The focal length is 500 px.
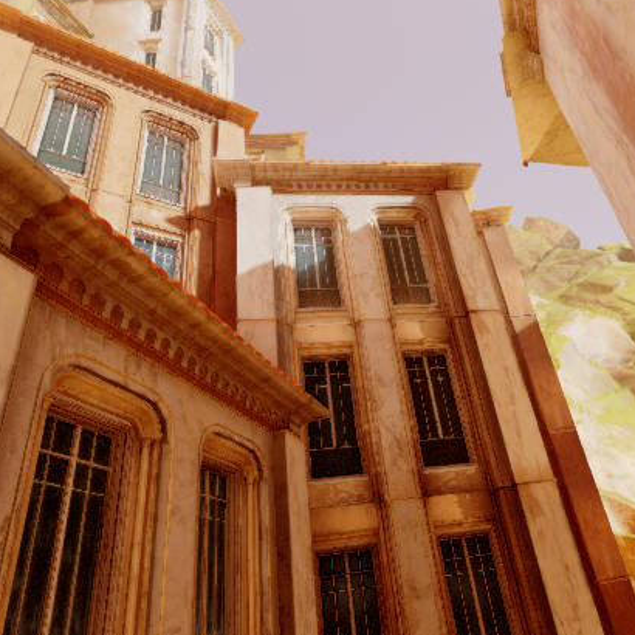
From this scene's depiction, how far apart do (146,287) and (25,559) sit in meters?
2.55

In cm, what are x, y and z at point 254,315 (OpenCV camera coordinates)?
(-127, -4, 1064)

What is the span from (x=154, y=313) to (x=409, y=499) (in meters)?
5.93

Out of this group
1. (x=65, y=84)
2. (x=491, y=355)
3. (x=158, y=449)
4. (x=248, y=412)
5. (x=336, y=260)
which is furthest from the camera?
(x=65, y=84)

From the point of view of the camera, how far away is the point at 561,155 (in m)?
13.2

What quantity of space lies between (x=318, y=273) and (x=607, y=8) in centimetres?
765

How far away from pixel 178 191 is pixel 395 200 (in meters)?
5.82

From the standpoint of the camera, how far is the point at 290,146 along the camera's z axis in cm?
3087

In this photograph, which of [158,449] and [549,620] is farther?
[549,620]

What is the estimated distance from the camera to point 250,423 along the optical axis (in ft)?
24.3

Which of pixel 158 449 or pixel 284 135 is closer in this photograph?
pixel 158 449

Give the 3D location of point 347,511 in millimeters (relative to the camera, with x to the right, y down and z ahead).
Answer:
(585, 3546, 8974)

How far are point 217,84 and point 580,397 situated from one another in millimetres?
23361

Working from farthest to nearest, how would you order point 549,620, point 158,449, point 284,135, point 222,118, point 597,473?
point 284,135 > point 597,473 > point 222,118 > point 549,620 > point 158,449

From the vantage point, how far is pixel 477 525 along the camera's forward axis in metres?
9.00

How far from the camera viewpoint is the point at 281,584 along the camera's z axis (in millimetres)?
6859

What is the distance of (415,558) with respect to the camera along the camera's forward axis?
8452 millimetres

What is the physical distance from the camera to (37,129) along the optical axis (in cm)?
1245

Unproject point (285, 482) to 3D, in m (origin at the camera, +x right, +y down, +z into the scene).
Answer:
(-0.44, 2.49, 7.52)

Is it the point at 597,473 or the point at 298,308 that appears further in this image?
the point at 597,473

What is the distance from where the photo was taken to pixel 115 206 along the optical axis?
12046 millimetres

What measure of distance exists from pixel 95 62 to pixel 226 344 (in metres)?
11.3

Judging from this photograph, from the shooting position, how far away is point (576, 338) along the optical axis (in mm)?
25787
